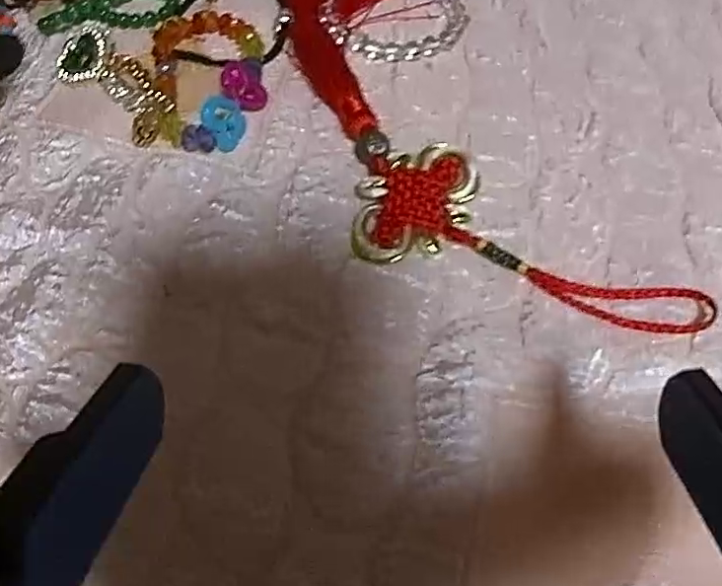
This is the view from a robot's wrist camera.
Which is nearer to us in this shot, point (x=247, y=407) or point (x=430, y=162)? point (x=247, y=407)
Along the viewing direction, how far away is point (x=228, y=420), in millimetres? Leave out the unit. 161
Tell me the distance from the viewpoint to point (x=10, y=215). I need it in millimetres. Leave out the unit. 196
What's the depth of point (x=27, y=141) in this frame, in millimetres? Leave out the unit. 214
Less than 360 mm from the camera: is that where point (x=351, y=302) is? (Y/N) Y
